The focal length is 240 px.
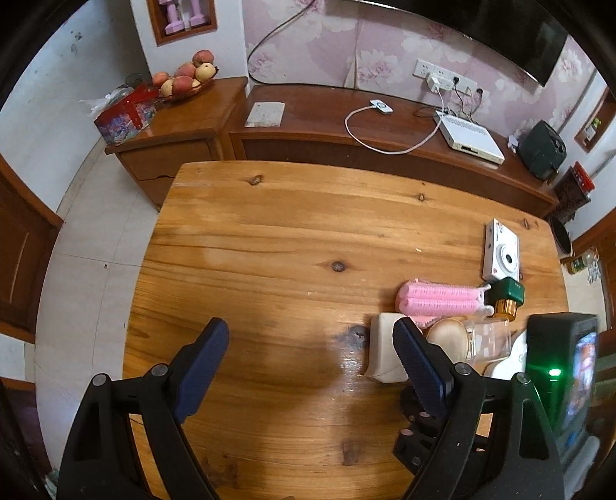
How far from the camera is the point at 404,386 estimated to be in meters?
0.181

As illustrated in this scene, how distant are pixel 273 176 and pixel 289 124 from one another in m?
0.593

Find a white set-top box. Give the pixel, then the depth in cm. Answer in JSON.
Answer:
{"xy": [470, 135], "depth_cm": 74.2}

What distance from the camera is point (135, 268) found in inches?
34.58

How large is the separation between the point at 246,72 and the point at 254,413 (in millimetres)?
1067

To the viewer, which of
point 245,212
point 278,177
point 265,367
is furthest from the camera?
point 278,177

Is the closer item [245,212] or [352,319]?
[352,319]

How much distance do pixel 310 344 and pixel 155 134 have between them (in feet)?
2.498

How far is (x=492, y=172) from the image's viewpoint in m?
0.725

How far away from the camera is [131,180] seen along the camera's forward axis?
1077 mm

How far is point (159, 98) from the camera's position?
0.578 metres

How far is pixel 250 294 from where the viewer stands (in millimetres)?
208

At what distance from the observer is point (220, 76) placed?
70.6cm

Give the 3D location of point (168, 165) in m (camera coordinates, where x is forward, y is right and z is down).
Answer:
(0.689, -0.500, -0.327)

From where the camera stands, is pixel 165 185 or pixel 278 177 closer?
pixel 278 177

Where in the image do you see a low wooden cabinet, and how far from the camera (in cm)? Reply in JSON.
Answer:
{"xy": [314, 115], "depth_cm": 75.8}

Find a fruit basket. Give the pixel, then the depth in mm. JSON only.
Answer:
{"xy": [185, 81], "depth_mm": 545}

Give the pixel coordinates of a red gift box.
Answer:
(123, 115)

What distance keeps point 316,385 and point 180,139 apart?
733mm

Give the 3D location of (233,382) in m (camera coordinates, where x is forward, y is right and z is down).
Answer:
(0.176, -0.065, 0.108)

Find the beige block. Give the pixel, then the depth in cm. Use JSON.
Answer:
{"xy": [381, 350], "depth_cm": 17.0}

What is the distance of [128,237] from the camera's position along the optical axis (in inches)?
36.82
